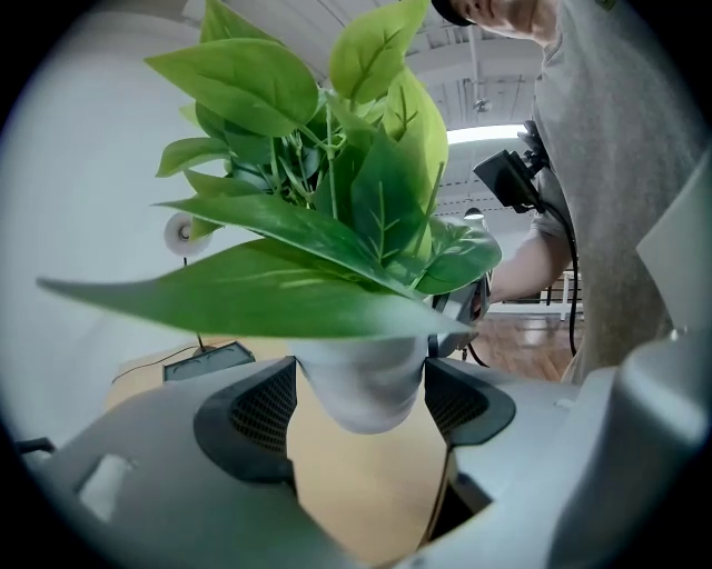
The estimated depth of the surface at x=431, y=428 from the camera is 22.6 centimetres.
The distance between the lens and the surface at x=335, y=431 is 24.2 centimetres.
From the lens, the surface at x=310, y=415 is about 28.1 centimetres away.
